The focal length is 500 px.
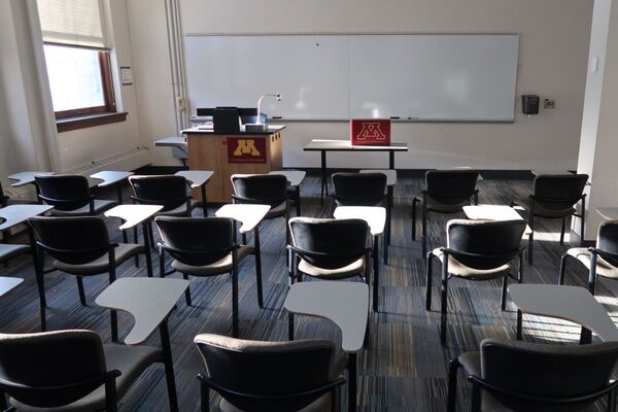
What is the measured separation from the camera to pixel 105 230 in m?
2.91

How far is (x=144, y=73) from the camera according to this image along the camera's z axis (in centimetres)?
765

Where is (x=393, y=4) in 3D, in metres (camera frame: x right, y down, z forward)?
(1.19, -2.83, 6.97)

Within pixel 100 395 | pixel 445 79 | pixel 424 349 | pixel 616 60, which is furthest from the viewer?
pixel 445 79

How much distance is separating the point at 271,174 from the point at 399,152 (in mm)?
3923

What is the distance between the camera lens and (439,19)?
6.95m

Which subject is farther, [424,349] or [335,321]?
[424,349]

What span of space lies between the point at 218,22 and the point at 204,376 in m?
6.58

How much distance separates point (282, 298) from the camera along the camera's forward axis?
3607 millimetres

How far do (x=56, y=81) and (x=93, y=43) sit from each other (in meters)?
0.88

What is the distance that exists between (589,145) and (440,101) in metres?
2.91

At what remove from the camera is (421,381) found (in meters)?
2.61

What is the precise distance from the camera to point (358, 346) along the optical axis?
5.37ft

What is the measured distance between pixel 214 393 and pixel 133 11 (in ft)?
21.5

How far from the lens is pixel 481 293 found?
3.66 meters

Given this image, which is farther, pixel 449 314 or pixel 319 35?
pixel 319 35

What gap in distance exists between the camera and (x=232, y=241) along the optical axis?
292 centimetres

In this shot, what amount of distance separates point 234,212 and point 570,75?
5886 mm

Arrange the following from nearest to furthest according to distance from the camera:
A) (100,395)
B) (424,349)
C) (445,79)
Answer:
(100,395)
(424,349)
(445,79)

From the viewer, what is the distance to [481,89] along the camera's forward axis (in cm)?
712

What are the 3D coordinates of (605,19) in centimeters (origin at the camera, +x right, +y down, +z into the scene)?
(257, -162, 431)

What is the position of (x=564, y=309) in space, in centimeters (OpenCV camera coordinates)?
(98, 39, 189)

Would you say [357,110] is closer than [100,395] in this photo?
No
